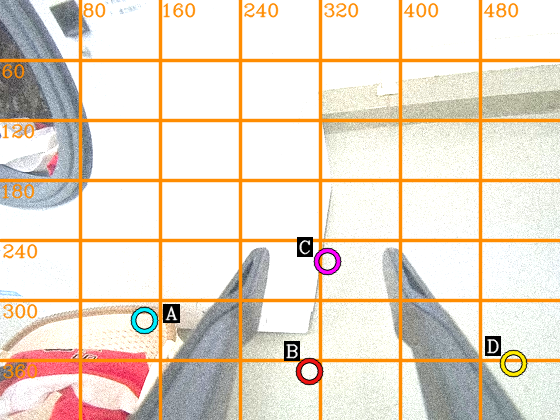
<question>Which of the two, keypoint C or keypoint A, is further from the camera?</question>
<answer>Keypoint C, it's more distant.</answer>
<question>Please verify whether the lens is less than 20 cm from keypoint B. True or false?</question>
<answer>false</answer>
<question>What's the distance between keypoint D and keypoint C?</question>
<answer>approx 30.7 cm</answer>
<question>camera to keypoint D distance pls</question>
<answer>32.0 cm from the camera.</answer>
